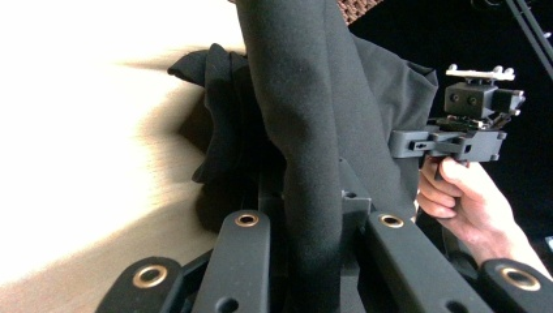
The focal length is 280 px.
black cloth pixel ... [307, 131]
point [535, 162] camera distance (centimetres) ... 105
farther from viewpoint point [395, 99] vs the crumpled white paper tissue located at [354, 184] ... can't see any crumpled white paper tissue
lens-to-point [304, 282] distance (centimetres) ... 7
